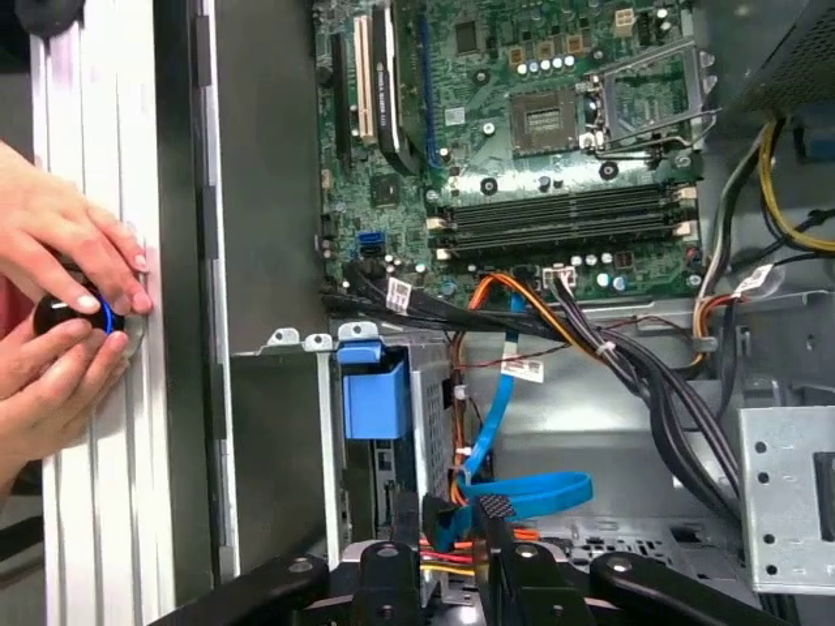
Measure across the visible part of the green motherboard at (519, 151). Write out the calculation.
Physical size ≈ 24.7 cm
Endpoints: (321, 151), (697, 151)
Size in pixels = 697 − 321 = 376 px
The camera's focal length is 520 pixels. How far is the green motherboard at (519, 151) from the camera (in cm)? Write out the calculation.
Distance = focal length × physical size / size in pixels = 520 × 24.7 / 376 = 34.2 cm
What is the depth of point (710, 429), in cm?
22.7
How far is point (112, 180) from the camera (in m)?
0.447
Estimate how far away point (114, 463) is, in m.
0.437
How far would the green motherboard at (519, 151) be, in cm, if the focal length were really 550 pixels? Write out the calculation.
Distance = focal length × physical size / size in pixels = 550 × 24.7 / 376 = 36.1 cm
